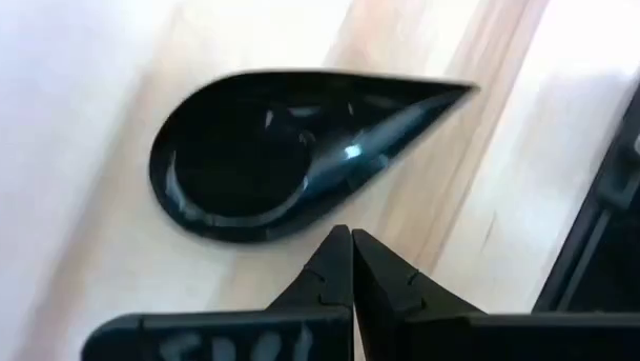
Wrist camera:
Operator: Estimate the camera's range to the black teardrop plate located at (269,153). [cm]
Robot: 12 cm
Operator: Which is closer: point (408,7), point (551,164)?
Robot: point (408,7)
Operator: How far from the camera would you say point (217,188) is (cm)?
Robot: 11 cm
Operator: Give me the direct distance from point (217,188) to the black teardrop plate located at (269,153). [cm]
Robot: 2 cm
